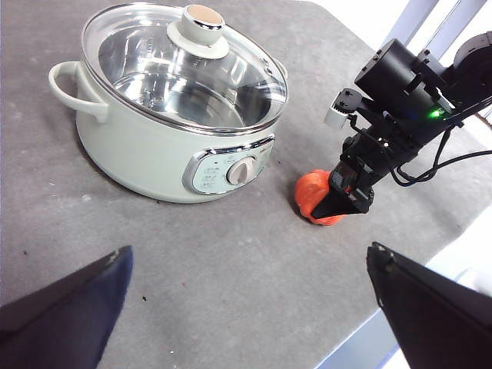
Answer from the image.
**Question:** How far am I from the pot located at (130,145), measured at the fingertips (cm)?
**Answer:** 27.2

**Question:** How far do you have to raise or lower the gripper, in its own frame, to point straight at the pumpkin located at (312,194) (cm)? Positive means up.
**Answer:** -10.8

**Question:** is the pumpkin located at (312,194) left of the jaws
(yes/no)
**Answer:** no

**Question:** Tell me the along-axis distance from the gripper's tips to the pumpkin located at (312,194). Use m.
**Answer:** 0.330

